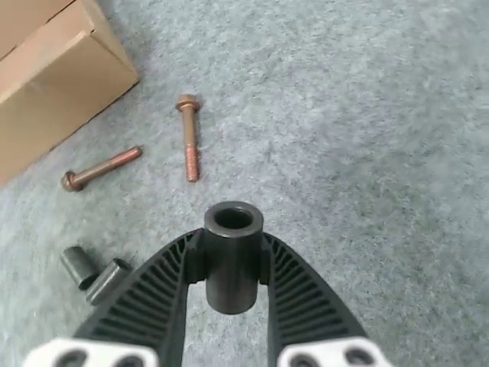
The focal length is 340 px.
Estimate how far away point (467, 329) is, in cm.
18.6
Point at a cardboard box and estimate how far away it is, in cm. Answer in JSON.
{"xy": [70, 69], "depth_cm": 28.7}
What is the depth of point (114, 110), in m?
0.334
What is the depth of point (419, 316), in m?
0.196
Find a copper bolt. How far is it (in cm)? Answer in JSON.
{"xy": [73, 181], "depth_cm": 30.2}
